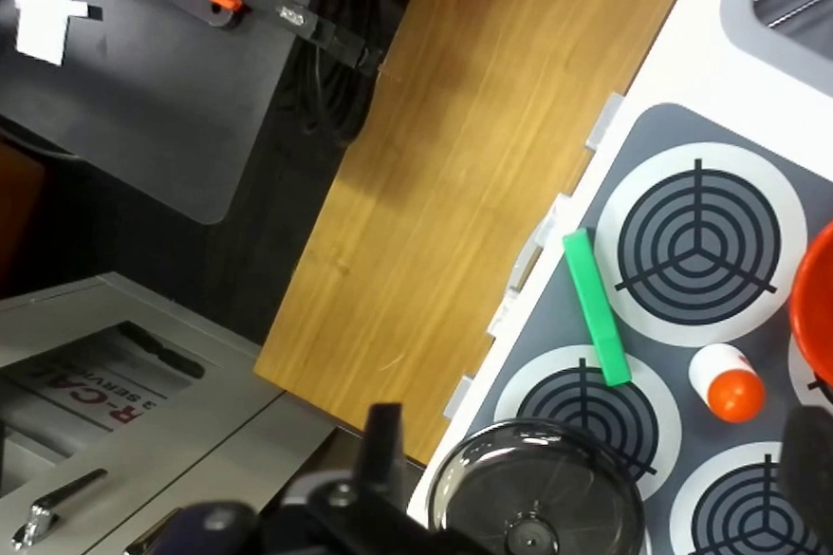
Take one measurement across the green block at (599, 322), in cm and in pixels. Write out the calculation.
Actual size ≈ 9.1 cm
Opposite edges: (572, 233), (619, 385)
Size in the image = √((619 − 572)² + (385 − 233)²) = 159 px
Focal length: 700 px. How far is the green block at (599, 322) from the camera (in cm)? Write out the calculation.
Distance = focal length × actual size ÷ size in the image = 700 × 9.1 ÷ 159 = 40.1 cm
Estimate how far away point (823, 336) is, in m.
0.37
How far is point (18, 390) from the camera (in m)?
1.14
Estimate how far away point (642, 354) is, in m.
0.42
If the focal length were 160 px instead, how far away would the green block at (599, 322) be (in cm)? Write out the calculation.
Distance = focal length × actual size ÷ size in the image = 160 × 9.1 ÷ 159 = 9.2 cm
